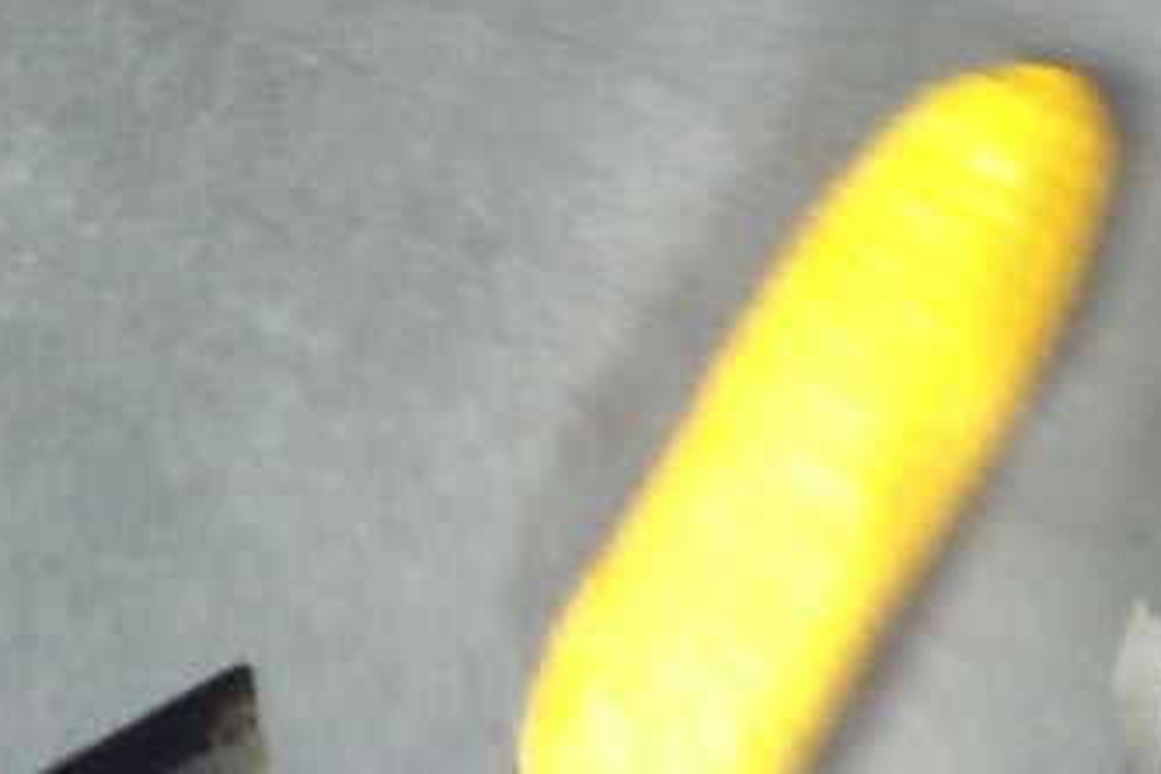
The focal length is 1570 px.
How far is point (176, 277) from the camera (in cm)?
28.5
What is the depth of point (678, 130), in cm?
26.4
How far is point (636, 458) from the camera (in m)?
0.262
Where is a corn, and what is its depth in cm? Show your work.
Location: (828, 479)
Edge pixels: (697, 394), (939, 540)
Apparent span = √((939 - 697)² + (540 - 394)²) = 283 px
Real span ≈ 4.3 cm
Depth = focal length × real span / apparent span = 1570 × 4.3 / 283 = 23.9 cm
